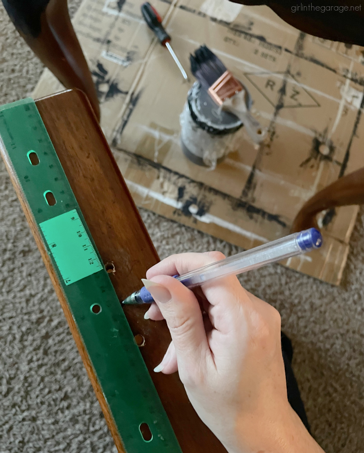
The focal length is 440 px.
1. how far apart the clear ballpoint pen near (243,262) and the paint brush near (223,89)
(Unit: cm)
32.0
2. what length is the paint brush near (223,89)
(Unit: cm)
15.3
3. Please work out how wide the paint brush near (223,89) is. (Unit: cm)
4.2
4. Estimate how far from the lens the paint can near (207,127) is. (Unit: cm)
59.8
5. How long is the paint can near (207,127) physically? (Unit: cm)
12.3
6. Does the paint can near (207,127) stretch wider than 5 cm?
Yes
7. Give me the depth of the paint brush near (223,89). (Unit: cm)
58.6
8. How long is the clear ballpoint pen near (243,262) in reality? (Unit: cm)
16.1
